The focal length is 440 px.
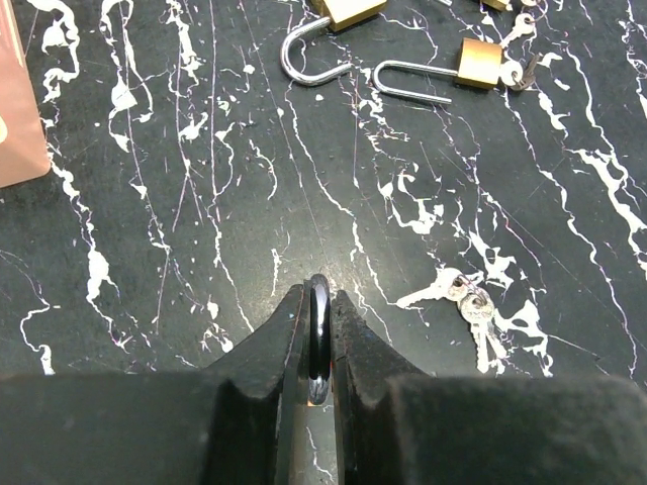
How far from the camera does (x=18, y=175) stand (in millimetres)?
247

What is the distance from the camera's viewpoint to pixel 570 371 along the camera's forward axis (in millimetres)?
251

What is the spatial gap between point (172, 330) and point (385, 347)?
0.177 metres

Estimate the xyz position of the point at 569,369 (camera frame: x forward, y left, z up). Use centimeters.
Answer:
(25.1, -14.4, -7.4)

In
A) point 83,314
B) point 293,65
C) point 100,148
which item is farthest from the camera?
point 293,65

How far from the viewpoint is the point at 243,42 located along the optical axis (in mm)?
285

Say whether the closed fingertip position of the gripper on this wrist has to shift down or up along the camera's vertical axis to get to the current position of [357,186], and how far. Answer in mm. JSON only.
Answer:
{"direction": "up", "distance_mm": 53}

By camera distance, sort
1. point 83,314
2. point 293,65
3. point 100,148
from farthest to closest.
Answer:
point 293,65, point 100,148, point 83,314

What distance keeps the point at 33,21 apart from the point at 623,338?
41.6 cm

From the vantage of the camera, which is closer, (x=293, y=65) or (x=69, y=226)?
(x=69, y=226)

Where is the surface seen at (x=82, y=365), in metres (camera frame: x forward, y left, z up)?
(0.234, 0.130, -0.066)

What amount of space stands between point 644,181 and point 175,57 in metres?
0.315

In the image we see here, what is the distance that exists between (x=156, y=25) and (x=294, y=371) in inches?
11.07

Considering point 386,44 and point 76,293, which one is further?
point 386,44

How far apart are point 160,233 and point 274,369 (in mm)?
194

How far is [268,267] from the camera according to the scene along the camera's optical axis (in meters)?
0.253

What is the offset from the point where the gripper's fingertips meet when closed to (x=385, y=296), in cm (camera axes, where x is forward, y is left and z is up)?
(10.4, -3.7, -1.2)

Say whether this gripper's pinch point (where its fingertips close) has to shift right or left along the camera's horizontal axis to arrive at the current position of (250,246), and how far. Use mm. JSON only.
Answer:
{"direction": "left", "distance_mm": 41}

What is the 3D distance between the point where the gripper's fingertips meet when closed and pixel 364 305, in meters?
0.107

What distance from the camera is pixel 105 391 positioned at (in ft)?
0.109

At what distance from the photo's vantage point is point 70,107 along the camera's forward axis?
0.875 ft

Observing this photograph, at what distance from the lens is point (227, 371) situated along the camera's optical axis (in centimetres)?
8.0

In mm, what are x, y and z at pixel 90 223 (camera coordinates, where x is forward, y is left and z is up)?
(251, 134, 11)

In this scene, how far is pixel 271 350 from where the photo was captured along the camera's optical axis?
0.300 feet

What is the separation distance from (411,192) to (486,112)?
0.255ft

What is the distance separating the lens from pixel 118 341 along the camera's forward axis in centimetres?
23.8
